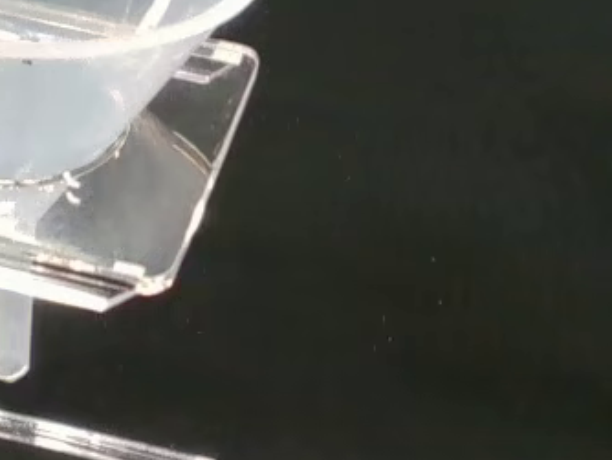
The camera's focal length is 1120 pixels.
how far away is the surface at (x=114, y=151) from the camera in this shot About 21.8 cm
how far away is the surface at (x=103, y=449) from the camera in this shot About 38.7 cm
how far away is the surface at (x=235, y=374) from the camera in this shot About 41.9 cm
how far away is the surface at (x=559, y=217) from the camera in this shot About 50.3 cm
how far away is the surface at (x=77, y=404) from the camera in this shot About 40.2 cm
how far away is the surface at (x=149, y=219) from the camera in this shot About 20.6 cm
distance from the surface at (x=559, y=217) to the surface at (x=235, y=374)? About 17.2 cm
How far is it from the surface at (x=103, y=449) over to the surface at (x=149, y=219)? About 20.2 cm
